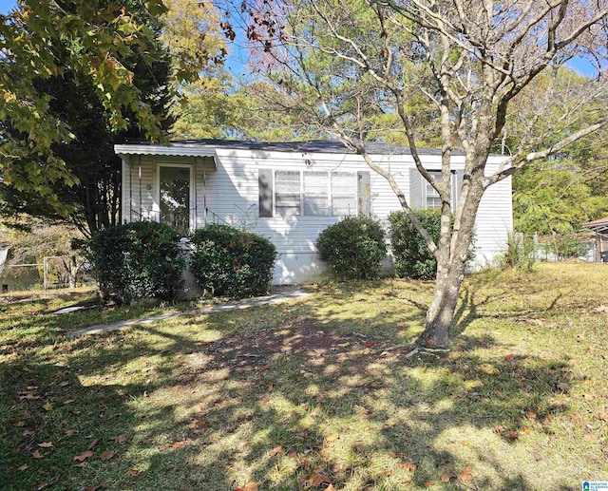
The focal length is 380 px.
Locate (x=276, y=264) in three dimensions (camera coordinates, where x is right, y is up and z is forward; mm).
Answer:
(-721, -506, 10195)

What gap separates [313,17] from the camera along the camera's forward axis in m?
4.91

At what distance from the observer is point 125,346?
207 inches

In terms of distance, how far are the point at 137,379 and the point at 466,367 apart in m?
3.40

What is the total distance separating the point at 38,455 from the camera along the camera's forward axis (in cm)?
271

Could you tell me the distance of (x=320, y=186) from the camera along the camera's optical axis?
416 inches

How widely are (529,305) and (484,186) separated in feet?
10.3

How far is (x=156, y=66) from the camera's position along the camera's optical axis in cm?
1037

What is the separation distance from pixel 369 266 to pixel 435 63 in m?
5.16

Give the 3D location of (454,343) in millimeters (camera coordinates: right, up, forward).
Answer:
(1731, -1125, 4402)

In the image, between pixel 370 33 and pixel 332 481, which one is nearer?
pixel 332 481

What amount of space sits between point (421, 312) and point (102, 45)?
5.22 metres

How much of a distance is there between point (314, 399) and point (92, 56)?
3.52 metres

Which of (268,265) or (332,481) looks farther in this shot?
(268,265)

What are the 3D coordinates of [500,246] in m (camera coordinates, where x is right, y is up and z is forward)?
(5.84, -0.03, 11.40)

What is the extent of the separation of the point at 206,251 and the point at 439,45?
567 cm

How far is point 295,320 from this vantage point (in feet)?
19.7

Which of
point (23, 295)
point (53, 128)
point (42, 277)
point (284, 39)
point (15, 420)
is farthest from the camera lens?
point (42, 277)

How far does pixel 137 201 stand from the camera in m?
9.60

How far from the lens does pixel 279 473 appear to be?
8.00 feet

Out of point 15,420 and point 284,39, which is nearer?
point 15,420

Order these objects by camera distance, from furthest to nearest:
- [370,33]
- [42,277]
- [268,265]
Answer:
[42,277] → [268,265] → [370,33]

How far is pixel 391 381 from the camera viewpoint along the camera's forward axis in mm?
3582
